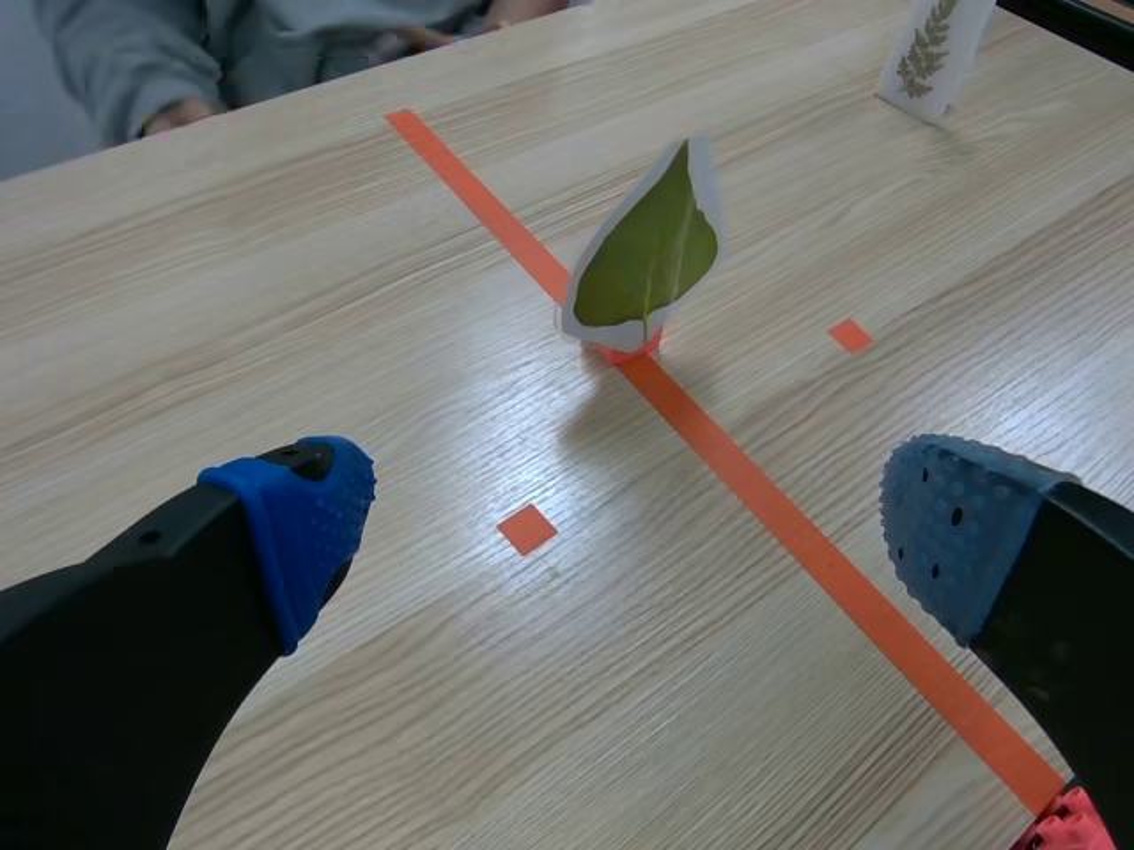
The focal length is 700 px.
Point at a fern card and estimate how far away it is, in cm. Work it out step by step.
Pixel: (927, 54)
Endpoints: (900, 32), (970, 66)
Apparent span = sqrt((970 - 900)^2 + (66 - 32)^2) = 78 px
Actual span ≈ 5.6 cm
Distance from the camera = focal length * actual span / apparent span = 700 * 5.6 / 78 = 50.3 cm
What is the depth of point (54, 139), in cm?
72.7
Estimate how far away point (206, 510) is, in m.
0.083
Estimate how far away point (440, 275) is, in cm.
40.4
